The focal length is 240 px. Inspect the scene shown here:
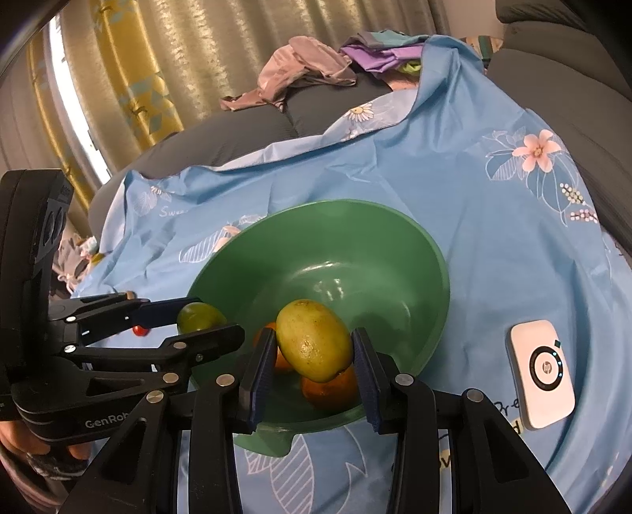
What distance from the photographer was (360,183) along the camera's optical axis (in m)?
0.40

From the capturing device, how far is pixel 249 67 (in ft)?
2.31

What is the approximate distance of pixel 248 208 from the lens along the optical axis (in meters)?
0.44

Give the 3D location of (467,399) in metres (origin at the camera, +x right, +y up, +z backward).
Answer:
(0.051, -0.043, -0.061)

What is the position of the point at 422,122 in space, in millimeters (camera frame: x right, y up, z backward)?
(241, 334, -435)

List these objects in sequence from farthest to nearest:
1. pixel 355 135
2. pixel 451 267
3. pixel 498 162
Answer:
pixel 355 135, pixel 498 162, pixel 451 267

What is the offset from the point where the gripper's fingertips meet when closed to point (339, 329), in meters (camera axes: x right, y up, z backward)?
(0.010, 0.010, 0.020)

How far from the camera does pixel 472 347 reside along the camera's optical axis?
170 mm

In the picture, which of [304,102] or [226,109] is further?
[226,109]

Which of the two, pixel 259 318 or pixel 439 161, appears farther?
pixel 439 161

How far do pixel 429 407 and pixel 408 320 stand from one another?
0.14 metres

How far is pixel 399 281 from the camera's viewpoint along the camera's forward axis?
216mm

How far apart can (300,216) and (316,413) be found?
0.18 m

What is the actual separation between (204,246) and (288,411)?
0.928 feet

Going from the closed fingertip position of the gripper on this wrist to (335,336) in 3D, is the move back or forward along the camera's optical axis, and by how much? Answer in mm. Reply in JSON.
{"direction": "back", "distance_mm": 24}

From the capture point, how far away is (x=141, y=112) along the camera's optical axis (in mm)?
675

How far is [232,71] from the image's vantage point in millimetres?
709

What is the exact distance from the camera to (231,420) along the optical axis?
0.06 metres

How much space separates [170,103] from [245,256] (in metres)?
1.05

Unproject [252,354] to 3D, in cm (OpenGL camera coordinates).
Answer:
(-2.6, -3.4, -9.5)

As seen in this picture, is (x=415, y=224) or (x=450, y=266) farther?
(x=450, y=266)

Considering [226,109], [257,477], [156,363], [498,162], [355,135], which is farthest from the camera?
[226,109]

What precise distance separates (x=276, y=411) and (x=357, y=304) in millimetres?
124

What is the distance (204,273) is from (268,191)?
0.30m

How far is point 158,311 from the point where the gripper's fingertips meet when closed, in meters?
0.11

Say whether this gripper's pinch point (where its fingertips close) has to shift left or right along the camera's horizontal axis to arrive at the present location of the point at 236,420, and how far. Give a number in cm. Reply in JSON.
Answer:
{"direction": "left", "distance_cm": 2.6}

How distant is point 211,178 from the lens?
0.54 metres
